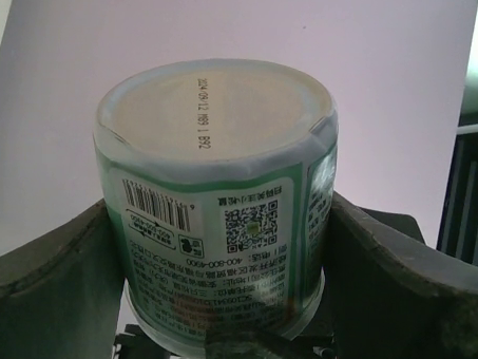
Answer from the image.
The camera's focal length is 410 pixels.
How wide do my fingers need to spread to hold the small can located at (216, 150)?
(A) 3 cm
(B) 1 cm
(C) 11 cm
(D) 6 cm
D
What is the longest measurement of the small can located at (216, 150)?
(A) 8 cm
(B) 4 cm
A
What depth would a depth sensor at the camera report for the small can located at (216, 150)?
(A) 13 cm
(B) 9 cm
(C) 6 cm
B
